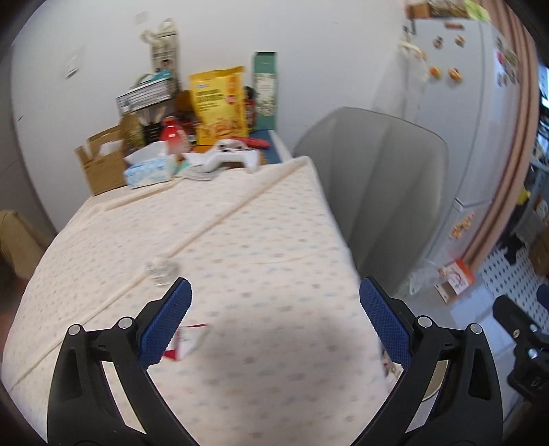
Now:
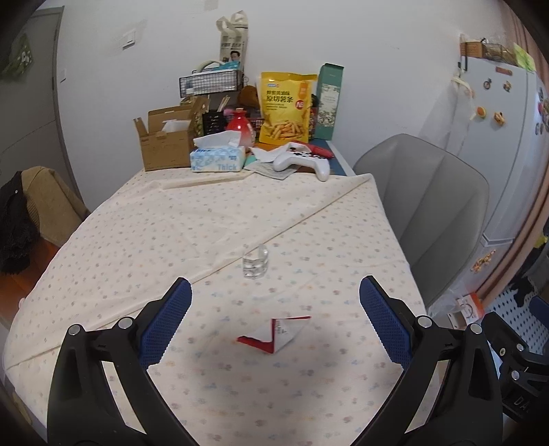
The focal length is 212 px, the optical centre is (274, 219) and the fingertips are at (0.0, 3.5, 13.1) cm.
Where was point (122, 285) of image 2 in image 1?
[70, 306]
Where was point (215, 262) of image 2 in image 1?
[135, 275]
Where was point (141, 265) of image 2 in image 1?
[83, 287]
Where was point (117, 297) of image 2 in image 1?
[67, 317]
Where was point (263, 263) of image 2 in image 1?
[168, 272]
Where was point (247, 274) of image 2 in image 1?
[157, 284]
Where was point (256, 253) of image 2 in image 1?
[167, 262]
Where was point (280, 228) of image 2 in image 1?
[194, 232]
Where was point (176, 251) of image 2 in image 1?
[108, 270]
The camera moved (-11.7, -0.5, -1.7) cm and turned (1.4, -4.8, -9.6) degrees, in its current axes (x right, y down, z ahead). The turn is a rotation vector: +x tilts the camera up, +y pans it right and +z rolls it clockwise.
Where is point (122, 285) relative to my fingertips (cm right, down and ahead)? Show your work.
In image 1: (70, 306)
Lens distortion: too large to triangulate
Estimated depth ≈ 24.8 cm
Right of the camera ≈ -22.9 cm
Down from the camera ≈ 9.9 cm
Offset = (right, down, depth) − fingertips = (-22.9, 9.9, 24.8) − (0.0, 3.5, 13.1) = (-22.9, 6.4, 11.7) cm
Between the fingers? no
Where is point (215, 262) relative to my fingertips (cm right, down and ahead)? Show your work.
In image 1: (135, 275)
Lens distortion: too large to triangulate
Estimated depth ≈ 29.7 cm
Right of the camera ≈ -8.6 cm
Down from the camera ≈ 6.3 cm
Offset = (right, down, depth) − fingertips = (-8.6, 6.3, 29.7) − (0.0, 3.5, 13.1) = (-8.6, 2.8, 16.6) cm
Between the fingers? no
